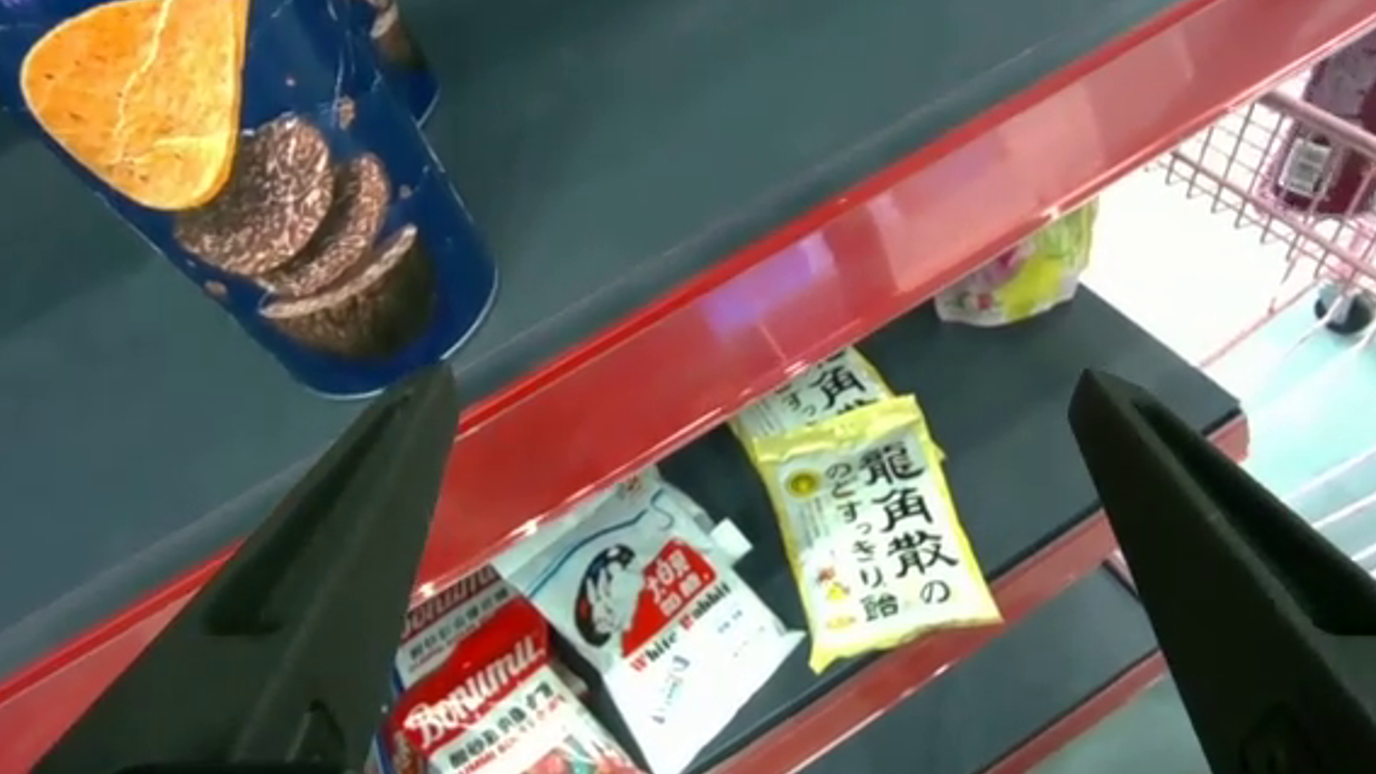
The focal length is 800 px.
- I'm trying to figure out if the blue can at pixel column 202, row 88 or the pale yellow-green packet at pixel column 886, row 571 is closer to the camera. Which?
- The blue can.
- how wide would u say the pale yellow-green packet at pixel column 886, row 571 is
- 12.5cm.
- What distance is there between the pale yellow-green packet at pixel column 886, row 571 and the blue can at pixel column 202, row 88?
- 49.9cm.
